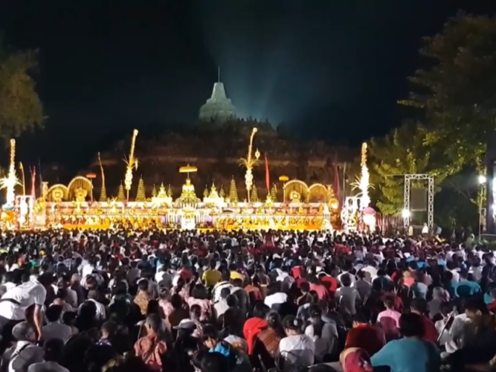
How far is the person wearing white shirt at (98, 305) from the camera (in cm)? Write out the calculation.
Edge pixels: (89, 289), (104, 319)
Actual size: about 41.2 cm
Size in the image = sqrt((104 - 89)^2 + (319 - 289)^2) = 34 px
Focal length: about 670 px
Depth = focal length * actual size / size in the image = 670 * 41.2 / 34 = 811.9 cm
